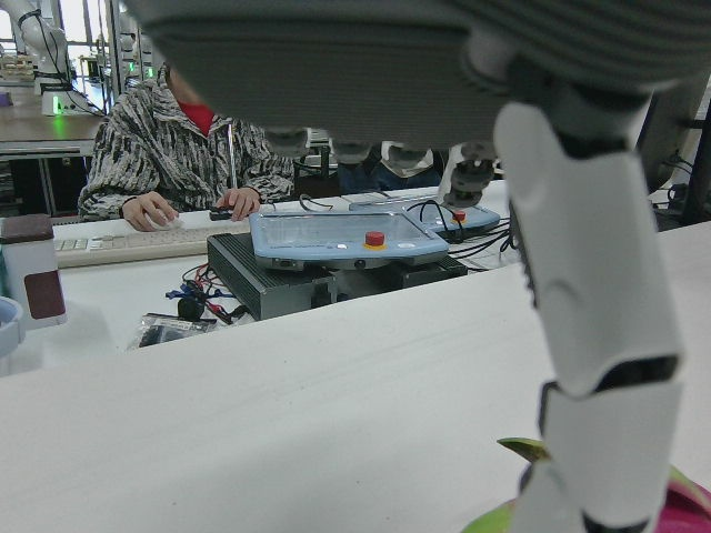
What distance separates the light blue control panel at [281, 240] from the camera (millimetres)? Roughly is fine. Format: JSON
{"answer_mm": 782}
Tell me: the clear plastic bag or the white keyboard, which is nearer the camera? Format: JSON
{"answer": "clear plastic bag"}
